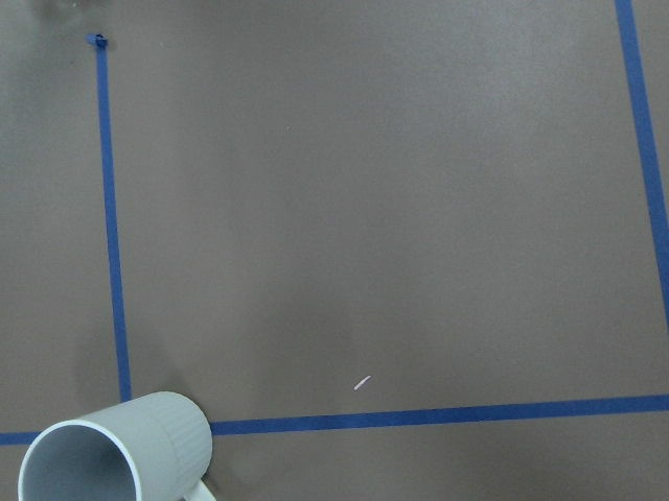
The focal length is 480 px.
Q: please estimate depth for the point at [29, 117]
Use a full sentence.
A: The image puts the point at [29, 117] at a depth of 41.5 centimeters.
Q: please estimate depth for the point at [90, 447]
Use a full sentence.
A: The image puts the point at [90, 447] at a depth of 33.0 centimeters.
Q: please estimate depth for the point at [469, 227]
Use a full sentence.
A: The image puts the point at [469, 227] at a depth of 33.3 centimeters.
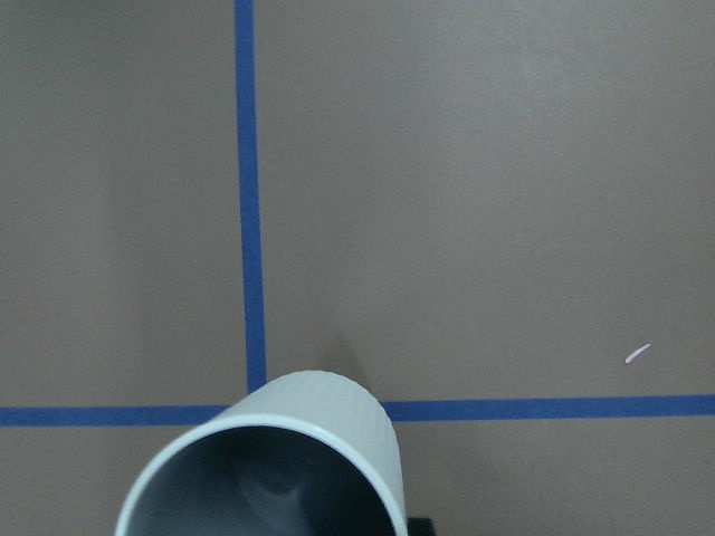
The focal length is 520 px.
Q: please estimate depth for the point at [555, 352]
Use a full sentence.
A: The image puts the point at [555, 352] at a depth of 25.5 centimeters.
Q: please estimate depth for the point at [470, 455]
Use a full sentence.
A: The image puts the point at [470, 455] at a depth of 25.5 centimeters.
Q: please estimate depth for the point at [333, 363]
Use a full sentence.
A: The image puts the point at [333, 363] at a depth of 26.0 centimeters.
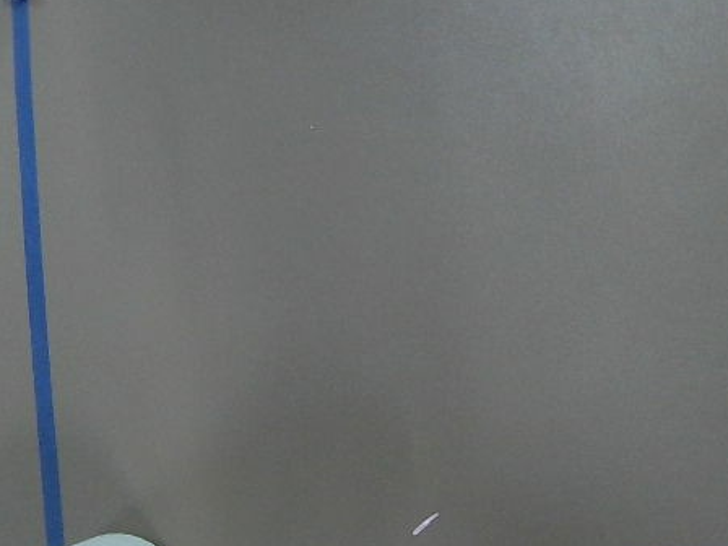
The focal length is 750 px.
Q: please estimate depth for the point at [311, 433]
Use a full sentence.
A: The image puts the point at [311, 433] at a depth of 35.3 centimeters.
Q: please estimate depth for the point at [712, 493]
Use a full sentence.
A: The image puts the point at [712, 493] at a depth of 31.9 centimeters.
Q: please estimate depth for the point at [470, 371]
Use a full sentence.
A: The image puts the point at [470, 371] at a depth of 34.3 centimeters.
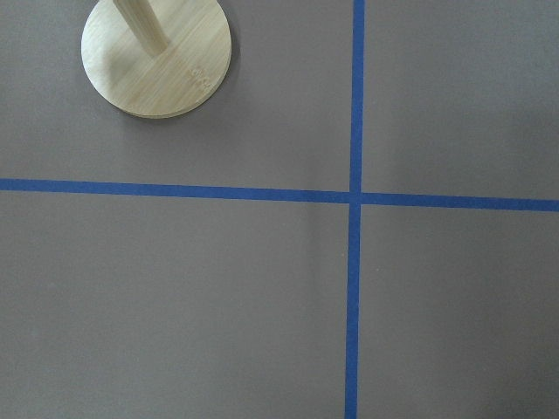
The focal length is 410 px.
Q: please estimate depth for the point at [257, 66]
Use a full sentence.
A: The image puts the point at [257, 66] at a depth of 35.6 centimeters.
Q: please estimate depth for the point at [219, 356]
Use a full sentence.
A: The image puts the point at [219, 356] at a depth of 33.4 centimeters.
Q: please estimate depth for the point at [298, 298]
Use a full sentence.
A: The image puts the point at [298, 298] at a depth of 33.8 centimeters.
